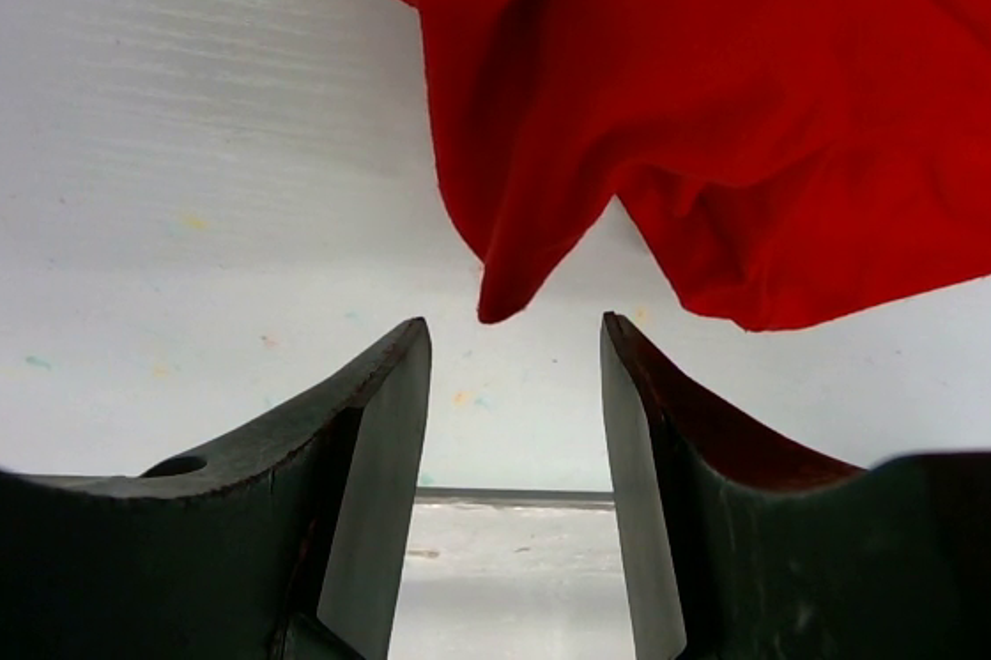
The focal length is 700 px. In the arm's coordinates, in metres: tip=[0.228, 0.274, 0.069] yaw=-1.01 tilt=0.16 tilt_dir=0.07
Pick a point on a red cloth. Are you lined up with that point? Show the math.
Red cloth: pixel (806, 32)
Going straight down, the gripper lands at: (506, 208)
Error right in the image ≈ 0.044 m
Error up in the image ≈ 0.069 m
Image right, in the arm's axes = (cos(yaw), sin(yaw)) = (cos(-1.01), sin(-1.01)) = (0.532, -0.847)
Image up, in the arm's axes = (-sin(yaw), cos(yaw)) = (0.847, 0.532)
Move = error right × image right + error up × image up = 0.044 × (0.532, -0.847) + 0.069 × (0.847, 0.532) = (0.082, -0.001) m
Target = tip + move = (0.228, 0.274) + (0.082, -0.001) = (0.310, 0.273) m
Distance to move = √(0.082² + (-0.001)²) = 0.082 m
Lined up (within 0.02 m)? 0.082 ≥ 0.02, so no
